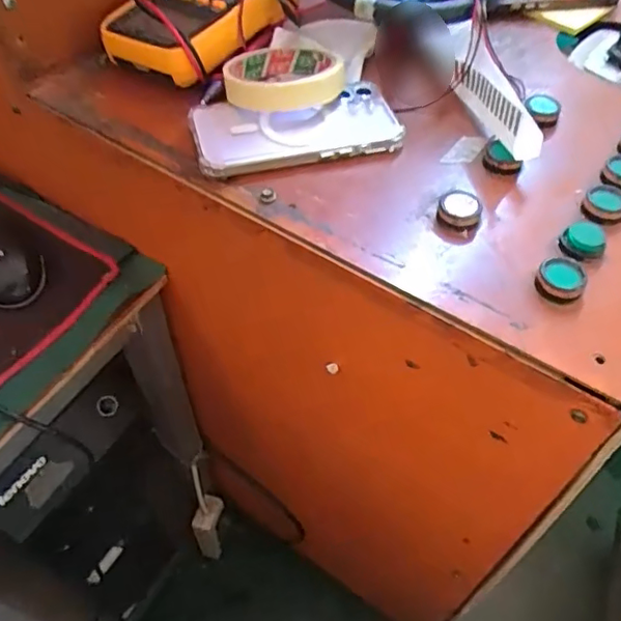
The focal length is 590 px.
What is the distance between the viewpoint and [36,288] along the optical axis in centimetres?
52.2

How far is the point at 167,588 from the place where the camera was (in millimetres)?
1016

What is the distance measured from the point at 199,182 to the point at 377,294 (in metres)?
0.154

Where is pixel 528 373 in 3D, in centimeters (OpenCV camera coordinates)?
(12.7, 3.7, 34.0)

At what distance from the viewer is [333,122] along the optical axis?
0.449 meters

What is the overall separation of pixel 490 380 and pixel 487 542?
228 mm

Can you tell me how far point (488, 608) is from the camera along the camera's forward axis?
1079 mm

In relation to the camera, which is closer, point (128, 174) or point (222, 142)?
point (222, 142)

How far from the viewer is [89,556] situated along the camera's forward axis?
77.4cm

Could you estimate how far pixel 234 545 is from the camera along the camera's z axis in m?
1.043

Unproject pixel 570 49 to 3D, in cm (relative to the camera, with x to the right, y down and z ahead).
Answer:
(25.7, -25.8, 56.3)

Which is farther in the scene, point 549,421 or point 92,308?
point 92,308

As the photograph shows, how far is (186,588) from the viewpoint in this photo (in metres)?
1.018

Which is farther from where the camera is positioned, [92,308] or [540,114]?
[92,308]

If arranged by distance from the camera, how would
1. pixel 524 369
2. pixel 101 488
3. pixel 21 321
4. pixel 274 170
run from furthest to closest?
pixel 101 488, pixel 21 321, pixel 274 170, pixel 524 369

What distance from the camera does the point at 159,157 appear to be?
17.27 inches

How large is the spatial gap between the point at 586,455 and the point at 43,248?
478mm

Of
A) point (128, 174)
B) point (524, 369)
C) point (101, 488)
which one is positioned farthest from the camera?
point (101, 488)

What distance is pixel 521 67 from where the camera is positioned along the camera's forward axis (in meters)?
0.516

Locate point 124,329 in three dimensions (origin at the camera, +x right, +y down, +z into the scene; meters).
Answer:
(-0.164, 0.016, 0.539)

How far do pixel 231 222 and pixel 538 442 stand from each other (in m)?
0.256

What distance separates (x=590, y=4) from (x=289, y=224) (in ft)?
1.428

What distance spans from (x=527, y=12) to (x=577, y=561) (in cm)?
92.0
